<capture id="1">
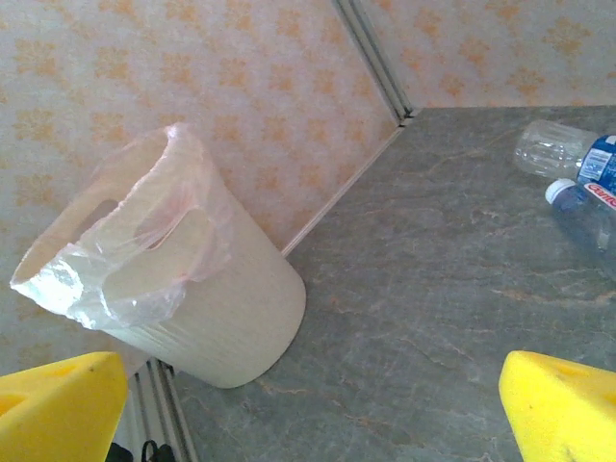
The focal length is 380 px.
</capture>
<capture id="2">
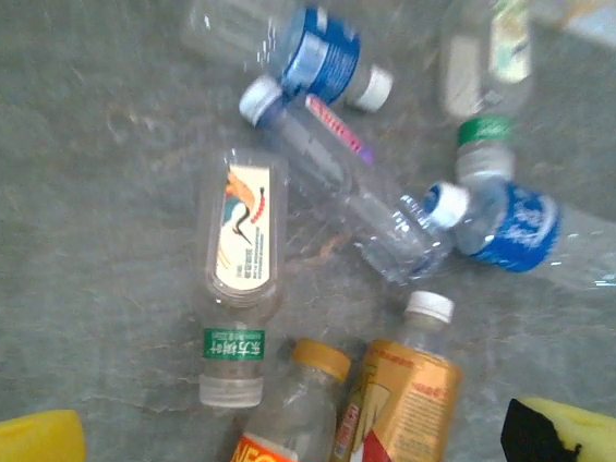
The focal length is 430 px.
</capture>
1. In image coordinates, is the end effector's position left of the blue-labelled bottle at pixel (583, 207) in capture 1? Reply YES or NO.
YES
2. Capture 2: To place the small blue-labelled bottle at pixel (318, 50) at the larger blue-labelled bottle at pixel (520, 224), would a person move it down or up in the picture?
down
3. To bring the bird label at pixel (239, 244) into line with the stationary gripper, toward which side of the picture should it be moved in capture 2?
right
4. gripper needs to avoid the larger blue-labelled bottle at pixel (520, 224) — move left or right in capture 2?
left
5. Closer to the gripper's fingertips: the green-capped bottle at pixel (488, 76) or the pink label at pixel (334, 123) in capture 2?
pink label
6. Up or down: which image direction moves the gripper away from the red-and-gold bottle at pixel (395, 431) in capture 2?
up
